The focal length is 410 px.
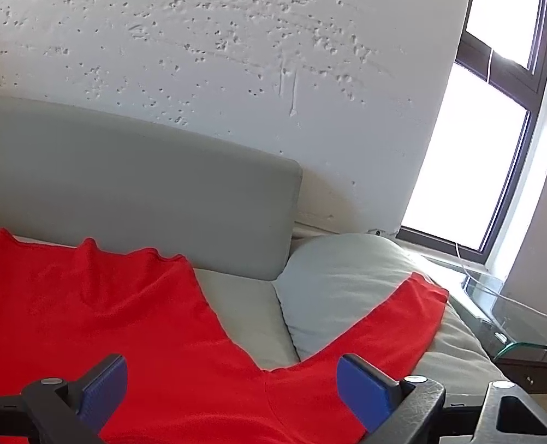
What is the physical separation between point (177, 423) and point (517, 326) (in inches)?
33.37

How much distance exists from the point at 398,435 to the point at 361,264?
2.339 ft

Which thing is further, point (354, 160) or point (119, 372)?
point (354, 160)

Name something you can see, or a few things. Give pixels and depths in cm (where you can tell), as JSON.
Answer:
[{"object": "glass side table", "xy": [516, 333]}, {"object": "grey pillow", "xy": [342, 283], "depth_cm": 70.4}]

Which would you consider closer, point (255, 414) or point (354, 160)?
point (255, 414)

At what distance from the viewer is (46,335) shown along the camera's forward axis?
16.09 inches

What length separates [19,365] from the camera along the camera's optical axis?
0.336 m

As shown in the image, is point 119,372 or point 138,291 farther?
point 138,291

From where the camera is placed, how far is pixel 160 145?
2.513 feet

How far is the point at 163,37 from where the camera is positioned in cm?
80.6

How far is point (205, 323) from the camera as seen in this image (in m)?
0.557

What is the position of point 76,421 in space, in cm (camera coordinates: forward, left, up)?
(7.1, 4.1, -4.2)

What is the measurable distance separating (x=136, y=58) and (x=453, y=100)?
3.001 feet

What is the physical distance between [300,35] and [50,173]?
2.029 feet

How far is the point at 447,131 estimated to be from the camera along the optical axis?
116.8 cm

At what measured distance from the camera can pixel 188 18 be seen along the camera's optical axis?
0.804m

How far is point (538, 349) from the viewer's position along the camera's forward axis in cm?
82.4

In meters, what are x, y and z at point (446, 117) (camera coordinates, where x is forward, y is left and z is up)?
(1.151, -0.537, 0.330)
